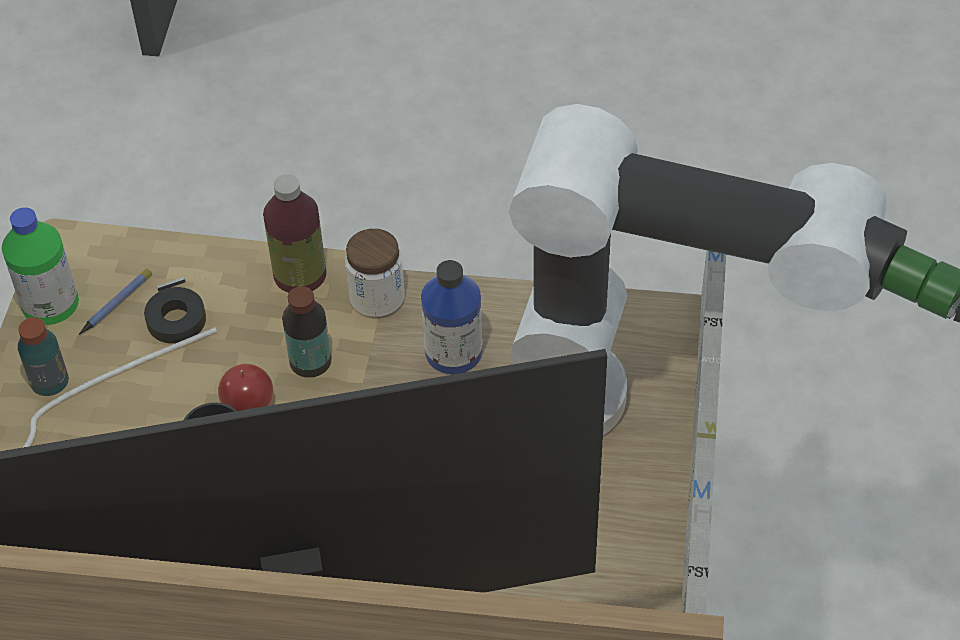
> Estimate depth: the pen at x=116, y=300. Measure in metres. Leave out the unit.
2.30
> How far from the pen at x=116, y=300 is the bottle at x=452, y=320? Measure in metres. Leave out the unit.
0.44
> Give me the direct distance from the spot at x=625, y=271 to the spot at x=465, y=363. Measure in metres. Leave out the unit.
1.26
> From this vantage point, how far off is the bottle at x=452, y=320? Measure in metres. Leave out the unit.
2.15
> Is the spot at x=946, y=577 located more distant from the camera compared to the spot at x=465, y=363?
yes
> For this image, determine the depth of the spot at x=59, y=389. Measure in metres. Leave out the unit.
2.22
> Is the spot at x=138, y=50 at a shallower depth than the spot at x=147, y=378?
no
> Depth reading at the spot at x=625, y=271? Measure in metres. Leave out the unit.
3.44
